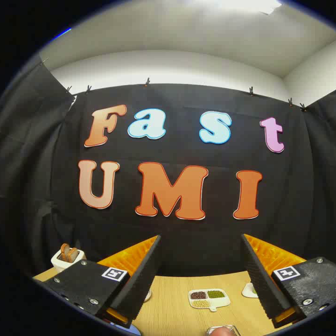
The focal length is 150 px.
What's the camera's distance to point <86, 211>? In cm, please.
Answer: 77.5
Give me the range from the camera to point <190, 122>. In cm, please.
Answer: 80.7
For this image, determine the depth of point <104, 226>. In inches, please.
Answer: 29.3
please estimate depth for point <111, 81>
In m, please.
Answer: 1.100
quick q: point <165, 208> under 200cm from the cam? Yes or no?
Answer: yes
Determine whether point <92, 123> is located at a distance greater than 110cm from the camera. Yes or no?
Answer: no
